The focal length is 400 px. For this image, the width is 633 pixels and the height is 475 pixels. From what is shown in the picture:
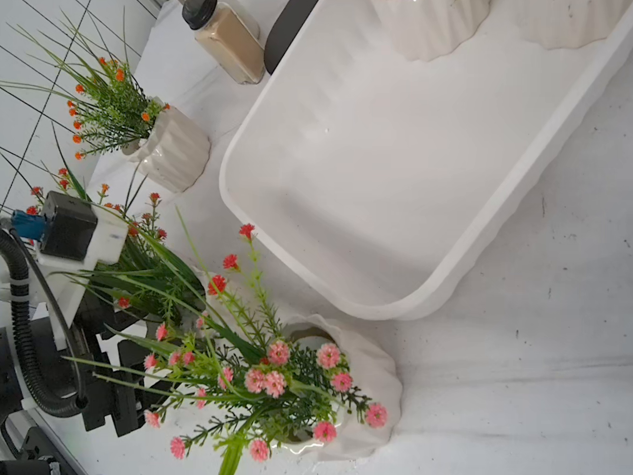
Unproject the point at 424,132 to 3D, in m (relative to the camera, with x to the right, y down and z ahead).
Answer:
(0.094, -0.084, 0.363)

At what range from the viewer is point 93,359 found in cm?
24.8

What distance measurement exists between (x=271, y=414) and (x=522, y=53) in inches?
12.82

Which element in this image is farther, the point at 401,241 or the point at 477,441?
the point at 401,241

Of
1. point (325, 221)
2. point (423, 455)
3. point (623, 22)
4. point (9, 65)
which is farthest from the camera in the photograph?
point (9, 65)

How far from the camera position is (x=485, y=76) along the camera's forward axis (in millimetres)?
350

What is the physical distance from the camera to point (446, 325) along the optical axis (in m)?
0.291

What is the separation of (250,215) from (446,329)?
0.603 feet

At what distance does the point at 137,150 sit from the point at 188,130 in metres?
0.067

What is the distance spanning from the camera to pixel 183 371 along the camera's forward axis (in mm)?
198

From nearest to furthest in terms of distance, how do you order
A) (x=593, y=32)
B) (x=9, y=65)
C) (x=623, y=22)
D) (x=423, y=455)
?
(x=623, y=22) → (x=423, y=455) → (x=593, y=32) → (x=9, y=65)

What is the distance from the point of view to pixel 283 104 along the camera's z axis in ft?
1.320

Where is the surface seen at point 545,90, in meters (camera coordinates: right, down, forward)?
(0.172, -0.102, 0.317)

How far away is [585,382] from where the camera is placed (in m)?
0.236

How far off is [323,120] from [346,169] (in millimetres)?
67

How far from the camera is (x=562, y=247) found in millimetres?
271

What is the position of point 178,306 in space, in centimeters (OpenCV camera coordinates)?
(-9.2, 4.3, 25.6)

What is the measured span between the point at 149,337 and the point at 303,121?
27.1cm

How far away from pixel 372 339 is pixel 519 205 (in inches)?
5.51

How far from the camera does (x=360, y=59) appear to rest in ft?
1.408

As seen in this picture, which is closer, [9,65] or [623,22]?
[623,22]

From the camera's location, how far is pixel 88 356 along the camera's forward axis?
0.782ft

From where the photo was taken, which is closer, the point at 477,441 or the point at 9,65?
the point at 477,441
